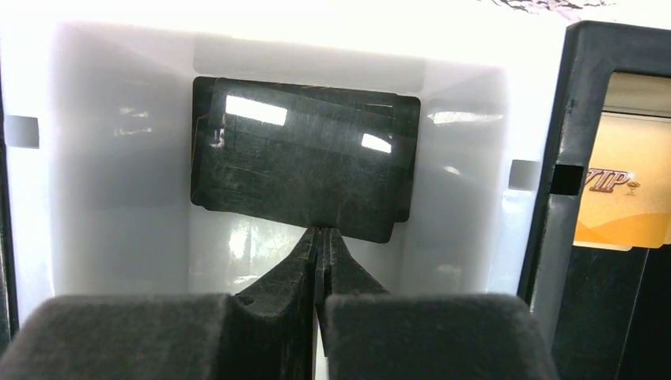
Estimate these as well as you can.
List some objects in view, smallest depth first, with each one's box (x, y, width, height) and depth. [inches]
1. black plastic card: [191, 78, 228, 165], 6.0 in
2. orange VIP card: [574, 112, 97, 138], 6.1 in

